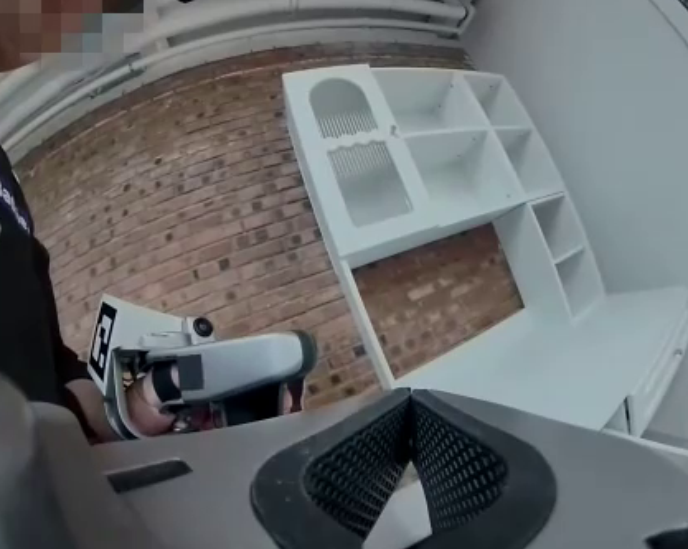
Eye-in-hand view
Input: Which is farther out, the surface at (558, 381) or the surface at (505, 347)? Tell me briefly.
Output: Looks like the surface at (505, 347).
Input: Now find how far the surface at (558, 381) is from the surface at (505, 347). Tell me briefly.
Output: It's about 13.0 inches.
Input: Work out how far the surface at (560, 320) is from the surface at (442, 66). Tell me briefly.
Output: I'd say 62.3 inches.
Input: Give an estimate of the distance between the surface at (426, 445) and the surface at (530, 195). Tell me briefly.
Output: It comes to 38.1 inches.
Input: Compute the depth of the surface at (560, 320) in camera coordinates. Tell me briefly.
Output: Estimated at 27.6 inches.
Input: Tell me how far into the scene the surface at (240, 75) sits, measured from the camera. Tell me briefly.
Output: Its depth is about 40.4 inches.
